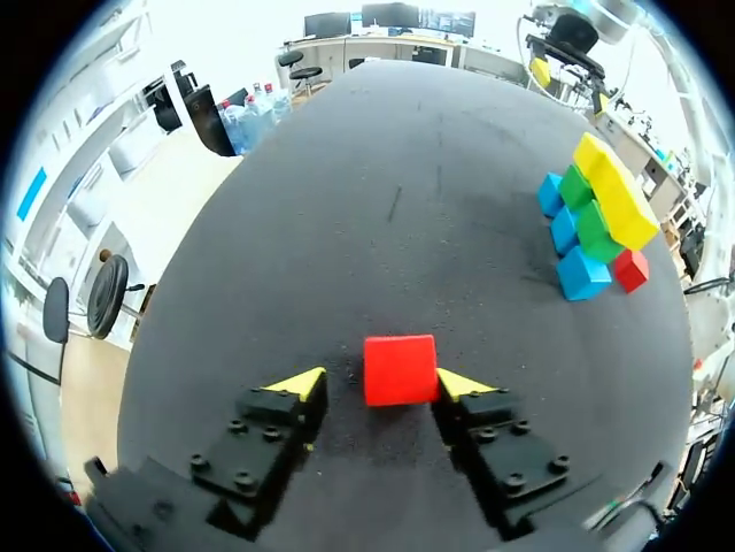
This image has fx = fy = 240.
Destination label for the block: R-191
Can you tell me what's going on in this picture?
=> A robot gripper with yellow-tipped fingers is positioned around a red block on a dark table, with a stack of colorful blocks off to the right and a cluttered lab-like room behind.
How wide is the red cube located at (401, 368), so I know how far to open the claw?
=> ~0.032m
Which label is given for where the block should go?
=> R-191
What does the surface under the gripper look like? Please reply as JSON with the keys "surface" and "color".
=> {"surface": "tabletop", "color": "dark gray"}
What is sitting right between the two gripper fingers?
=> A red cube
